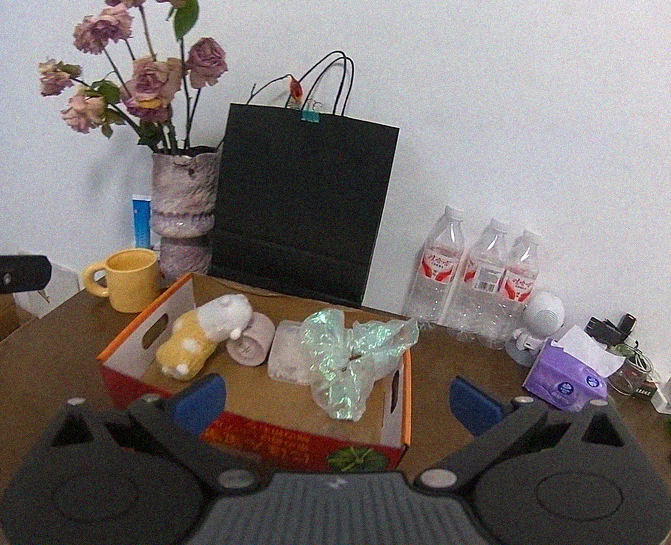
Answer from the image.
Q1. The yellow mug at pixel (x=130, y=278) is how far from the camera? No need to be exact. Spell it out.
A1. four hundred sixty-five millimetres

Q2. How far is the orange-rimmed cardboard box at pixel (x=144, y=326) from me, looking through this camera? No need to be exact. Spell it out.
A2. three hundred eighty-two millimetres

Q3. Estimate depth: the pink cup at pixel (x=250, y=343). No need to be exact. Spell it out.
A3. four hundred twenty millimetres

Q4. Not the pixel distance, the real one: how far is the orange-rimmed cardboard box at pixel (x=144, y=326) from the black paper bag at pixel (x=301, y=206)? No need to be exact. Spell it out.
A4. two hundred sixty-eight millimetres

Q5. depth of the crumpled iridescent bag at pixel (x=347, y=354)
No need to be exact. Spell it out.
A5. four hundred two millimetres

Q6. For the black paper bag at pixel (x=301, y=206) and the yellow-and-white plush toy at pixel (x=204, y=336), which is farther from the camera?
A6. the black paper bag

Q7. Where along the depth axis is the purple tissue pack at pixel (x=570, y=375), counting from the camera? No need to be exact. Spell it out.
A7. four hundred twenty-three millimetres

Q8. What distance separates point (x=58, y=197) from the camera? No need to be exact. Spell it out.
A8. seven hundred forty-eight millimetres

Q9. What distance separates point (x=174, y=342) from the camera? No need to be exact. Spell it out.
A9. three hundred seventy-three millimetres

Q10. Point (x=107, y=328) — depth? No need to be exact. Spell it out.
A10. four hundred forty-two millimetres

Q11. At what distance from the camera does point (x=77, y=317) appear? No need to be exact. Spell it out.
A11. four hundred forty-six millimetres

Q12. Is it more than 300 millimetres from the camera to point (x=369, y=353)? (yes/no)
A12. yes

